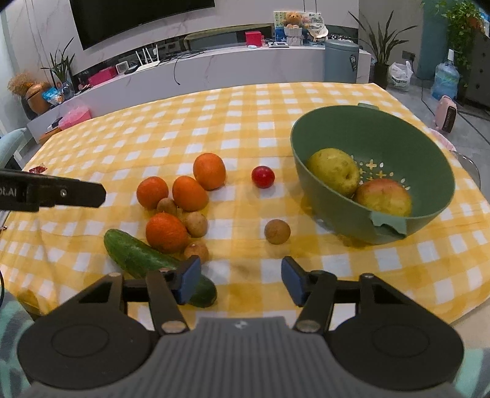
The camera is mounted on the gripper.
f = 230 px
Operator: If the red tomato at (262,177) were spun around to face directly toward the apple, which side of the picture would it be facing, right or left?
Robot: Right
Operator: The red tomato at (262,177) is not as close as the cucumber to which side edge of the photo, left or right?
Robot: Left
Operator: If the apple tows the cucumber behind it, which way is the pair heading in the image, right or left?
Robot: Right
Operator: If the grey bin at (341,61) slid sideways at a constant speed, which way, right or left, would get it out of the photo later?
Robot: Left
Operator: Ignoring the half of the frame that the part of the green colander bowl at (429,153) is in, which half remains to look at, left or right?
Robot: Left
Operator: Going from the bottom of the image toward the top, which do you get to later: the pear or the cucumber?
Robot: The pear
